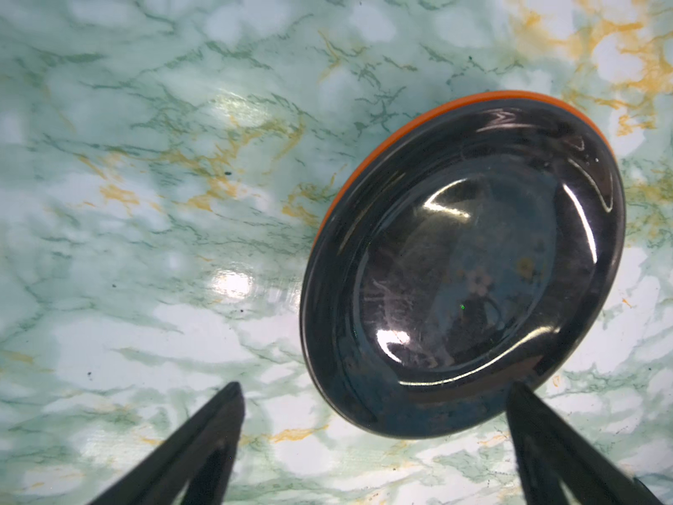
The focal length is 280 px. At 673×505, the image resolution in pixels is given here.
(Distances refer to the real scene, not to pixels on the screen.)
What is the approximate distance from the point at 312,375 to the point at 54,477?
0.185 metres

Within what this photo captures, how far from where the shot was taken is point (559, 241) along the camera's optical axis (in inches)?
4.77

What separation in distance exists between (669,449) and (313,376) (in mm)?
414

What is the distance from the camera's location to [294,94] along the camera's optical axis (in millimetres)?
112

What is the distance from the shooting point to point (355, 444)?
20.6 centimetres

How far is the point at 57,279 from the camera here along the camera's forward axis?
0.455 feet

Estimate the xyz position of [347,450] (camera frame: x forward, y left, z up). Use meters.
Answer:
(0.208, -0.009, -0.131)

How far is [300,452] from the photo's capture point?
203mm

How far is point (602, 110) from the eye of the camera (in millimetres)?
121

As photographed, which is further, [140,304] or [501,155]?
[140,304]

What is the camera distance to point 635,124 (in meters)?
0.125

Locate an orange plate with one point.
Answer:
(388, 143)

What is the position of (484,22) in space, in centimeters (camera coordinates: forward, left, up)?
(10.4, -6.0, 8.8)

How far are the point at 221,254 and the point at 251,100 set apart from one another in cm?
6.5

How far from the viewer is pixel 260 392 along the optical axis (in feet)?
0.581

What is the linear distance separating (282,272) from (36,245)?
98 mm

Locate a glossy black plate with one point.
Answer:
(463, 262)

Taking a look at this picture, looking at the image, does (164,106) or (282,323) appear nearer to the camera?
(164,106)

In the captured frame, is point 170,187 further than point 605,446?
No
